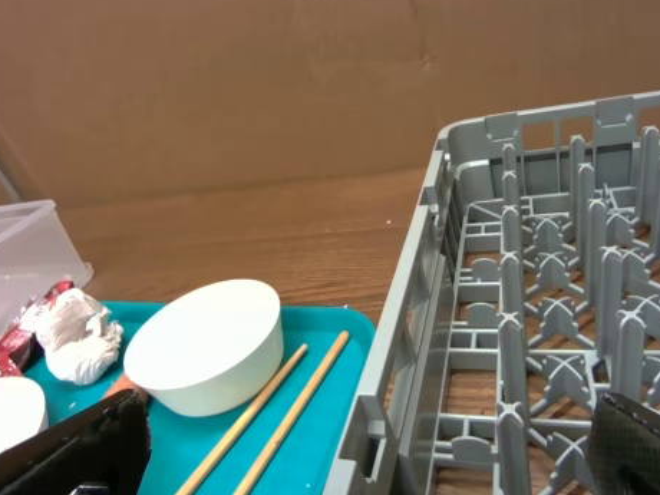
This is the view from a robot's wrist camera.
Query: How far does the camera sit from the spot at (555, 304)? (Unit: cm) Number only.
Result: 29.4
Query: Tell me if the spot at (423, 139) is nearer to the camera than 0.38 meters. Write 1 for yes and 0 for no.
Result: 0
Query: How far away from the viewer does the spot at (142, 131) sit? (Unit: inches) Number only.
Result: 30.0
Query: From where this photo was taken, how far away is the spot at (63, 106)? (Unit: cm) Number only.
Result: 79.1
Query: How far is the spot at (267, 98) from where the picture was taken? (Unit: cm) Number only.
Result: 65.5
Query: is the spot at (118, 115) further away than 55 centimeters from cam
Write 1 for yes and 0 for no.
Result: 1
